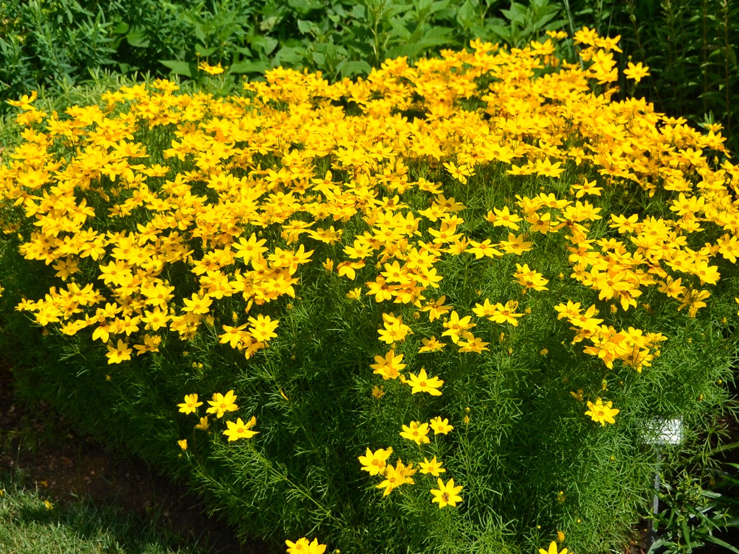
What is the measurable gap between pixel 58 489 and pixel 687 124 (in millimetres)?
3015

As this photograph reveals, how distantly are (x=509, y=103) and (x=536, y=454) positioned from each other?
4.73 feet

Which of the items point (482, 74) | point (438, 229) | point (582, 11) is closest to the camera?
point (438, 229)

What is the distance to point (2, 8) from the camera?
4824mm

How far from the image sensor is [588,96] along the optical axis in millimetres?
3973

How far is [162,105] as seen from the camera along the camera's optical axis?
3.86 meters

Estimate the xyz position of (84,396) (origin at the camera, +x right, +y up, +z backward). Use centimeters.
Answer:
(-102, -43, -362)

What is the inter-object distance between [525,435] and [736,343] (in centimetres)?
82

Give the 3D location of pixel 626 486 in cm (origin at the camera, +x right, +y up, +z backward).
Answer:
(81, -66, -311)

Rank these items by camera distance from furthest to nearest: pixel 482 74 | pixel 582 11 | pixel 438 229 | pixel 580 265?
pixel 582 11
pixel 482 74
pixel 438 229
pixel 580 265

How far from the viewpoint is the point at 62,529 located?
357 cm

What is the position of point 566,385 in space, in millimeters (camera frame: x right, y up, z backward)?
(565, -311, -2842)

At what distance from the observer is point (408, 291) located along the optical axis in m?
2.78

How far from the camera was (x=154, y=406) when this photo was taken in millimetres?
3306

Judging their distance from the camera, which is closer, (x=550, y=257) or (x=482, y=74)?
(x=550, y=257)

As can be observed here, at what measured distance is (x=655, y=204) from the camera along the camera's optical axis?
3.48 m

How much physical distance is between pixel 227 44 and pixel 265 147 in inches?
73.6

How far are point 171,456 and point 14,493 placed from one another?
2.59 ft

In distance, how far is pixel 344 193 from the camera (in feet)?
10.6

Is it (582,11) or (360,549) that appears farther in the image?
(582,11)

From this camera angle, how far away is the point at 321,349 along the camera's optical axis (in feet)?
10.2

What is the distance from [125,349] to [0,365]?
1634mm
